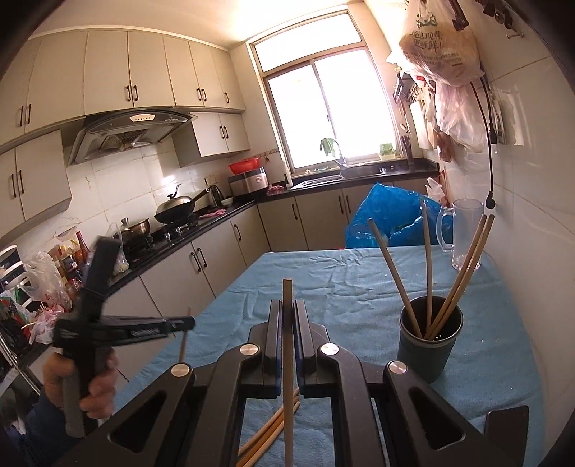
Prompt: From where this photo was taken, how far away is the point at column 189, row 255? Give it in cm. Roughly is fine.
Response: 120 centimeters

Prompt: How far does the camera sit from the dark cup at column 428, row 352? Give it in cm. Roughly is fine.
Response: 18 centimeters

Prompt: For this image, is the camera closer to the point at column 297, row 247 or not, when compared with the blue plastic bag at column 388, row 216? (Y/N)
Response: N

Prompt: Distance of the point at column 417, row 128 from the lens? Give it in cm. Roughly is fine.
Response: 127 centimeters

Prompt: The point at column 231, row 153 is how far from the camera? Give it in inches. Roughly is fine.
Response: 78 inches

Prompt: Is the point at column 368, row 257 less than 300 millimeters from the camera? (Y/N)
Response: N

